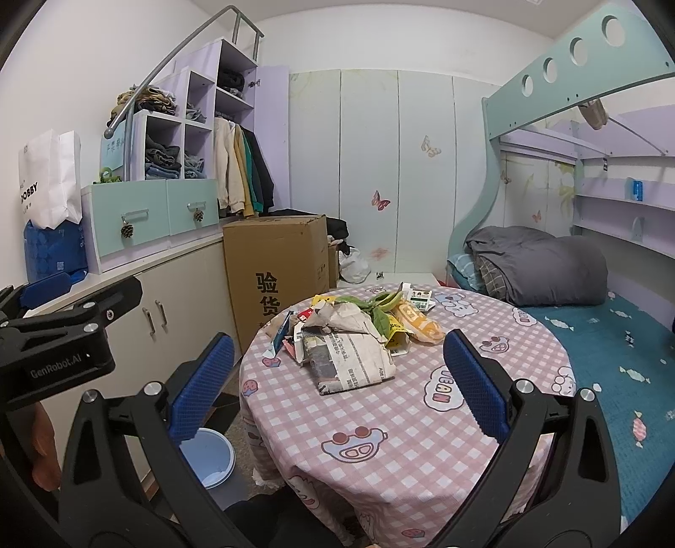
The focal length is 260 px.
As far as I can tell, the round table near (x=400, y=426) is 24 centimetres from the camera.
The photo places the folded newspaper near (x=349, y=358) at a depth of 33 centimetres.
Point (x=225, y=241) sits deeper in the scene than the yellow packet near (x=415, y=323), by 72 centimetres.
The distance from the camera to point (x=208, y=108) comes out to 110 centimetres.
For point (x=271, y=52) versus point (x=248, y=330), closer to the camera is point (x=248, y=330).
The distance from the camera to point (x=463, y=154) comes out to 150 centimetres.
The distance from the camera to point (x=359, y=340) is 35 centimetres.
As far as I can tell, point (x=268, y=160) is 162 centimetres from the camera.
